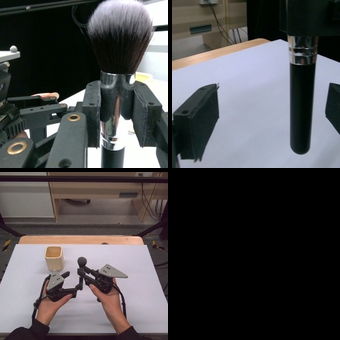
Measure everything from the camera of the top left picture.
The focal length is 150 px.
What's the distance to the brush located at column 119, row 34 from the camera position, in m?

0.074 metres.

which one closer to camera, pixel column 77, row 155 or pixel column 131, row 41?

Pixel column 77, row 155.

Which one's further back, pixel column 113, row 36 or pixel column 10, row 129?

Pixel column 10, row 129.

